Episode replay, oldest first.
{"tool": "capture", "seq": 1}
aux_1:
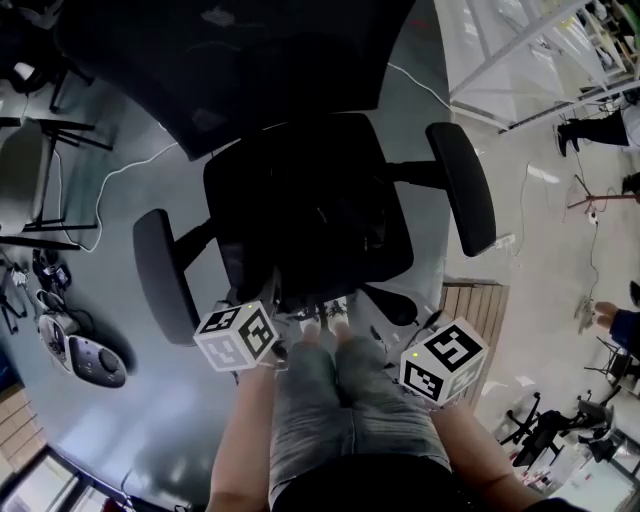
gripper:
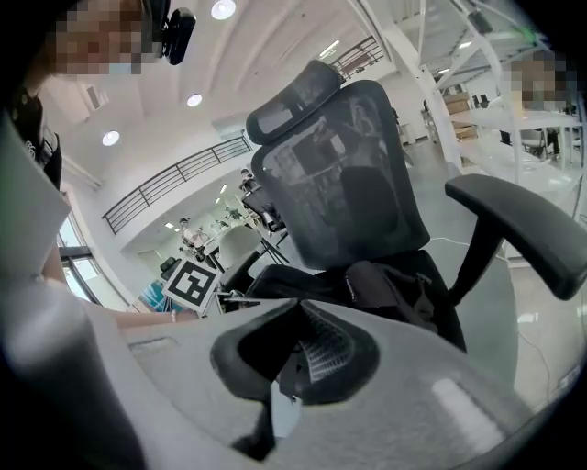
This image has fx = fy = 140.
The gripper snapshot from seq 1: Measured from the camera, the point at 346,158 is 36.9cm away.
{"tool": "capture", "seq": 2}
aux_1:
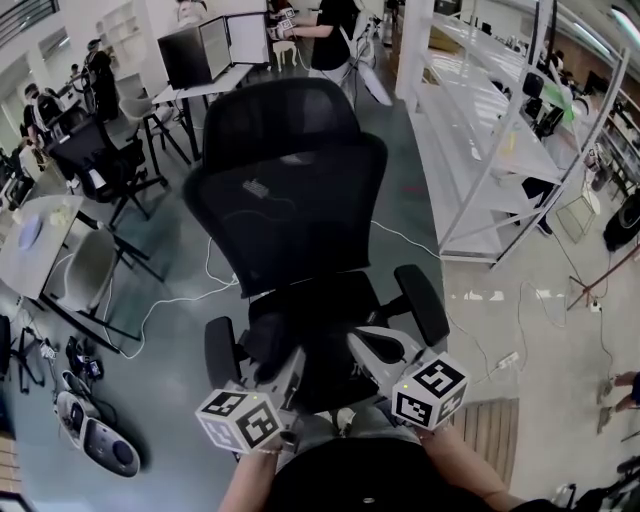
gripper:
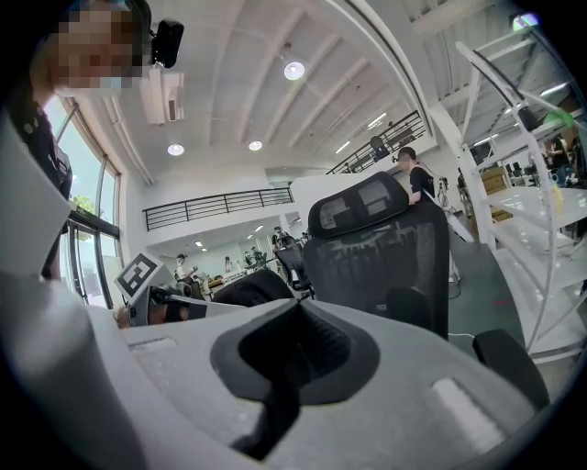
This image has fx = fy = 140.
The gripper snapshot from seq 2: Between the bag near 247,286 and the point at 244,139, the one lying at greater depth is the point at 244,139.
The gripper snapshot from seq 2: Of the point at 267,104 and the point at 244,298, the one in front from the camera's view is the point at 244,298.
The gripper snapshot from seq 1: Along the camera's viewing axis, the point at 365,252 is 46.1cm out.
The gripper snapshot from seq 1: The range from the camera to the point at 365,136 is 31.9cm.
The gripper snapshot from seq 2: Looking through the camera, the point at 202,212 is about 431.7cm away.
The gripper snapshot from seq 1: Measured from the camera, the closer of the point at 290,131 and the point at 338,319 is the point at 338,319.
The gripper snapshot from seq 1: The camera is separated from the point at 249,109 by 454.6cm.
